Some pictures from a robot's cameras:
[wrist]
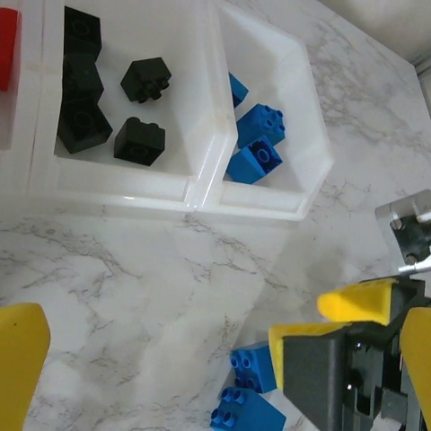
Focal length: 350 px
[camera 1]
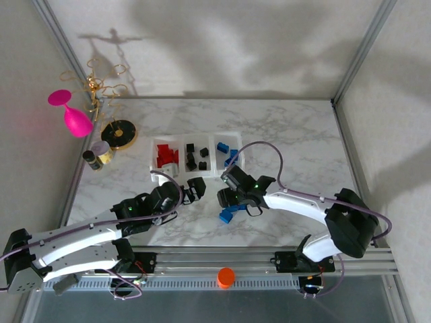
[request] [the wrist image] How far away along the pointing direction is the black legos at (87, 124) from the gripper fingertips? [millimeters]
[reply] About 186 millimetres.
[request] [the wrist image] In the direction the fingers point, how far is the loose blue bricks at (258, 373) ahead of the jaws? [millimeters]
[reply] About 100 millimetres.
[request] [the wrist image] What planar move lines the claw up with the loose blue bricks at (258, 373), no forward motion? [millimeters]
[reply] Right 25 millimetres; down 158 millimetres.
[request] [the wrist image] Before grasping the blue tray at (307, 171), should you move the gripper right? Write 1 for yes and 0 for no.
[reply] 1
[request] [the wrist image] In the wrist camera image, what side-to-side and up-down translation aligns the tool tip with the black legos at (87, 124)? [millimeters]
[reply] Left 102 millimetres; up 3 millimetres.
